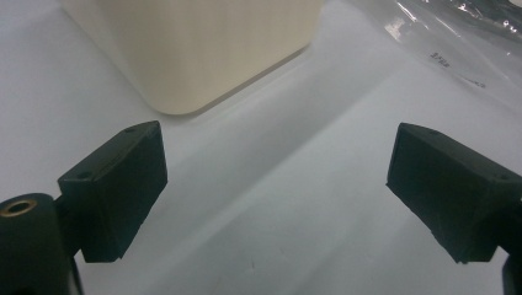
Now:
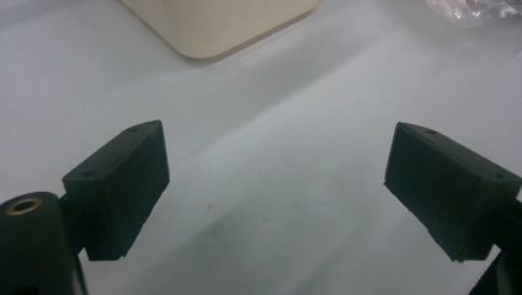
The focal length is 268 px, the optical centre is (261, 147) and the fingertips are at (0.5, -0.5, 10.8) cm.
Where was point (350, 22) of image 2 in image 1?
[351, 57]
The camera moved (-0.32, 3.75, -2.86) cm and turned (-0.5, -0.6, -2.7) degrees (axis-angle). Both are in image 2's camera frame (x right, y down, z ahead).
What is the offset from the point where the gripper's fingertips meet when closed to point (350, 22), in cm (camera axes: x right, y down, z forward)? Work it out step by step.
Same point in image 1: (351, 57)
Lens distortion: small
With the camera's turn undone = (351, 57) rotated by (0.5, 0.6, 2.7) degrees = (359, 58)
Disparity in y = 58 − 22 = 36 px
Pixels from centre = 58 − 147 = -89 px
Depth = (focal length × move down − pixels from centre × move ahead) / disparity = (268 × 3.75 − (-89) × (-2.86)) / 36 = (1005 − 254.54) / 36 = 750.46 / 36 = 20.8 cm
Right of the camera = (x − centre x) × depth / focal length = (350 − 261) × 20.8 / 268 = 6.9 cm
Down from the camera = (y − centre y) × depth / focal length = (22 − 147) × 20.8 / 268 = -9.7 cm
From the fingertips = (right, down, depth) − fingertips = (6.9, -9.7, 20.8) − (0.5, -0.5, 10.8) = (6.4, -9.2, 10.0) cm
Between the fingers? no
